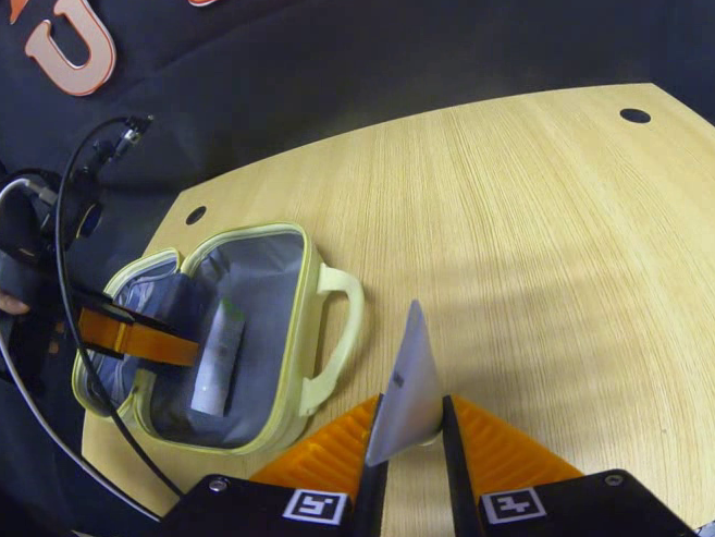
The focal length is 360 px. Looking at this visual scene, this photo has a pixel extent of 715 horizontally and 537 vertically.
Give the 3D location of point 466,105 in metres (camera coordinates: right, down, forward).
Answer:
(0.188, -0.334, 0.548)

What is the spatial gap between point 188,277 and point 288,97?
1.247ft

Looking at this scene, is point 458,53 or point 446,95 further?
point 446,95

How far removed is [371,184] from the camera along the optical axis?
50.4 centimetres

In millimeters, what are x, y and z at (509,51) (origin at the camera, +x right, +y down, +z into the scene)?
(232, -399, 426)

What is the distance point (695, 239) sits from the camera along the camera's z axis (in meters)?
0.253

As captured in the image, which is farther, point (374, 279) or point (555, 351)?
point (374, 279)

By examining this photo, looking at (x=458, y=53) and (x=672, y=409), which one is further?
(x=458, y=53)

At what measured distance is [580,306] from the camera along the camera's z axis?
28.2 centimetres

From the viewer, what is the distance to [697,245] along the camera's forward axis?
0.817 feet

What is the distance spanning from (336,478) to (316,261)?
0.954 feet

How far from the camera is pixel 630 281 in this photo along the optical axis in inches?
10.65

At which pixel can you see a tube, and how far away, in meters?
(408, 385), 0.116 meters

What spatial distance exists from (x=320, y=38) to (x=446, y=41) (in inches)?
7.73

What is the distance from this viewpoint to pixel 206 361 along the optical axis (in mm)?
360

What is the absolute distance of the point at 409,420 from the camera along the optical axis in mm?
115

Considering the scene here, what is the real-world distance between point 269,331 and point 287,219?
0.220 meters

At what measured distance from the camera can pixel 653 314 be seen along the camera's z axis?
241 mm
